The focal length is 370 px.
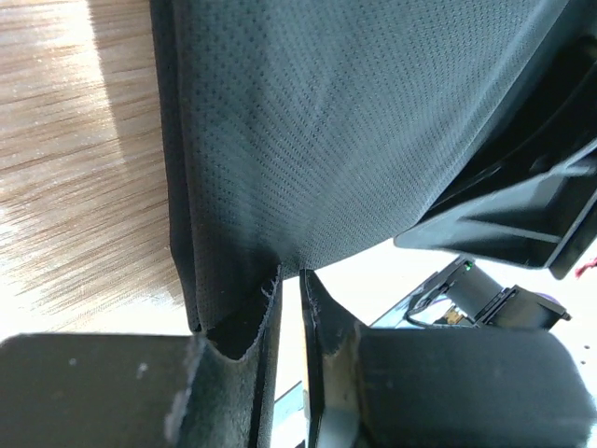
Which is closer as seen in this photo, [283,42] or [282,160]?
[283,42]

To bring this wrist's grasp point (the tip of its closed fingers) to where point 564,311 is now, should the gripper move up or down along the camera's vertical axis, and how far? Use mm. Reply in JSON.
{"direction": "down", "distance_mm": 84}

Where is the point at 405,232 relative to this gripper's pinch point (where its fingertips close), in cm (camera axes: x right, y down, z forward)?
(5.9, -1.5, 4.5)

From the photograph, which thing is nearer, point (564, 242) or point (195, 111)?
point (195, 111)

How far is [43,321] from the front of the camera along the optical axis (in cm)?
8.9

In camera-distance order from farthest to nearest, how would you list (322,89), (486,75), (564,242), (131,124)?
(564,242) → (486,75) → (322,89) → (131,124)

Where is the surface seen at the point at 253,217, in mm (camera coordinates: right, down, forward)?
(-14, -2, 109)

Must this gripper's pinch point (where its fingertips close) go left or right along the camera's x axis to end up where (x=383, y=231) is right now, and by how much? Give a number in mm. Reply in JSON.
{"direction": "right", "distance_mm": 42}

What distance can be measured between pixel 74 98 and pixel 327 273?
161 millimetres

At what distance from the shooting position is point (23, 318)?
3.30 inches

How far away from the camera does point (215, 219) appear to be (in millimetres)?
99

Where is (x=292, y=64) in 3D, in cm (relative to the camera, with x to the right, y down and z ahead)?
(-0.2, -3.6, 8.2)

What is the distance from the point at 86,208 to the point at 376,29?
0.079 meters

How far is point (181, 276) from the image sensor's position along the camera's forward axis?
0.112 m

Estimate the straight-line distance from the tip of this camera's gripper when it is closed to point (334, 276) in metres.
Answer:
0.070

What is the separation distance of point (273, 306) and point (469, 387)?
0.076 meters

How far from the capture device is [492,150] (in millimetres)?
183

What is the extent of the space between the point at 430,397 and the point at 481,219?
0.179 metres

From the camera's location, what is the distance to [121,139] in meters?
0.071

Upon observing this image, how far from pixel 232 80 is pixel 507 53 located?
4.25 inches

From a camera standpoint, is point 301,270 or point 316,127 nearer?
point 316,127

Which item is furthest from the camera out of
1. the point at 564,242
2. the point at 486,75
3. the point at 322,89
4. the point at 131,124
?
the point at 564,242

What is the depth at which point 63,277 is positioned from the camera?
0.275 feet

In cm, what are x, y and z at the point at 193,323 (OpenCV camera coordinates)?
(-3.7, 3.4, 12.8)

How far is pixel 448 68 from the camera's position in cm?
11.5

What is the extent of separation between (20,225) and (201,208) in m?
0.038

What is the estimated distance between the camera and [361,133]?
11.5cm
